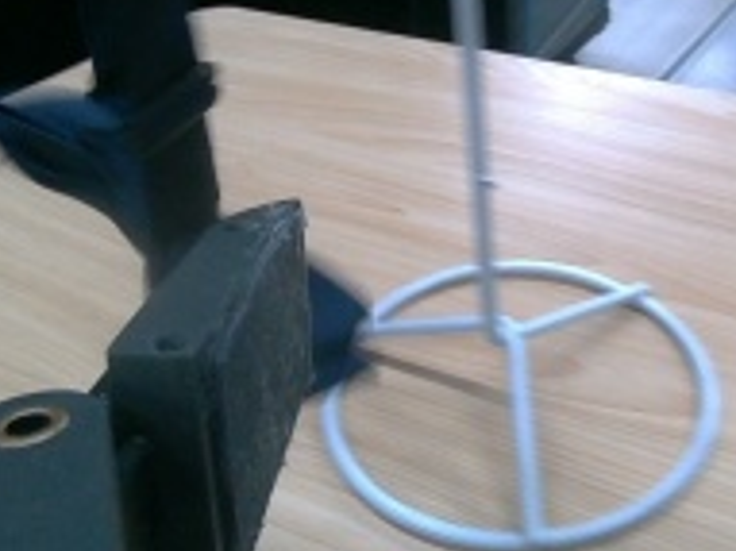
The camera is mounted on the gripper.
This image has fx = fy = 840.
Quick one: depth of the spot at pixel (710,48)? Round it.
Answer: About 2.00 m from the camera.
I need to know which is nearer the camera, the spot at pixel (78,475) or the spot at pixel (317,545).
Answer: That's the spot at pixel (78,475).
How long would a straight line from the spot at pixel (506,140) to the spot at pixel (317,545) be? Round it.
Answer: 0.25 m or so.
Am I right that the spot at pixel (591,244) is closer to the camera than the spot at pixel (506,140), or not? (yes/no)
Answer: yes
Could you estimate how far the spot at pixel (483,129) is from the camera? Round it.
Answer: Close to 0.23 m.
